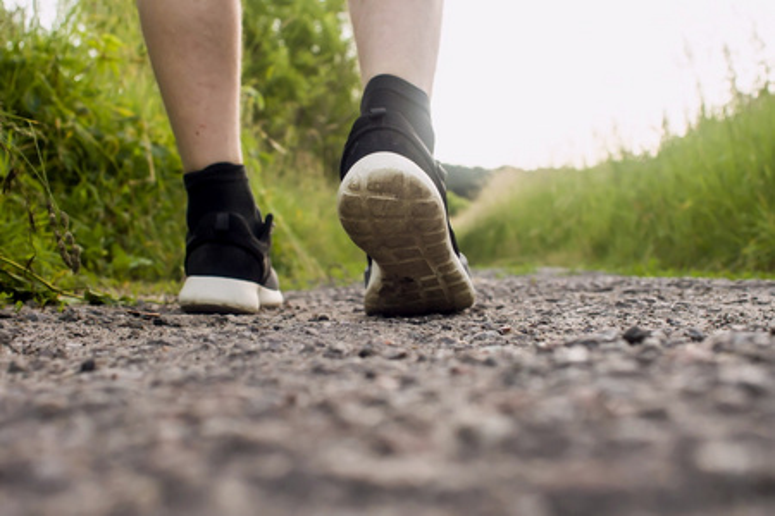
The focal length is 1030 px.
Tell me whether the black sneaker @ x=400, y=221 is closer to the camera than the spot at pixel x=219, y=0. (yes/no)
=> Yes
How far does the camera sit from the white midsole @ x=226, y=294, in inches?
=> 39.6
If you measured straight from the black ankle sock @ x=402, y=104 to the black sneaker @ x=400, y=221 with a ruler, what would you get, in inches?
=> 5.0
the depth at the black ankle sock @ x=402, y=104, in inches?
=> 37.0
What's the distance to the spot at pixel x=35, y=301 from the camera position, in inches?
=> 39.3
